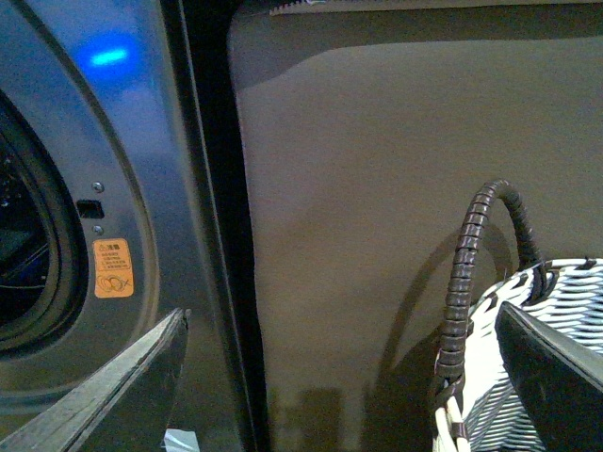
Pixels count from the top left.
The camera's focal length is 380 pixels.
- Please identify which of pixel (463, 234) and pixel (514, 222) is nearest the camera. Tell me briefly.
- Closer: pixel (463, 234)
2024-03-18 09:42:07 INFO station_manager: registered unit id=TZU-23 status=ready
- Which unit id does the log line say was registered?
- The registered unit id is TZU-23.
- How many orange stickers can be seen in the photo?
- There is one orange sticker.
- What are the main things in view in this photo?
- Front-loading machine, grey panel, striped bag or basket, gripper fingers
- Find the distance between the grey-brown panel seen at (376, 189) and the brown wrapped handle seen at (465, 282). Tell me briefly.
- Close to 11.7 cm.
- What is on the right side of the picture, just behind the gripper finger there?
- It is a white and dark striped bag or basket with a dark wrapped handle.
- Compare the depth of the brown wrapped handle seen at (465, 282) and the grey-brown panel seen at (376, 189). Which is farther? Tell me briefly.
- The grey-brown panel is further away.
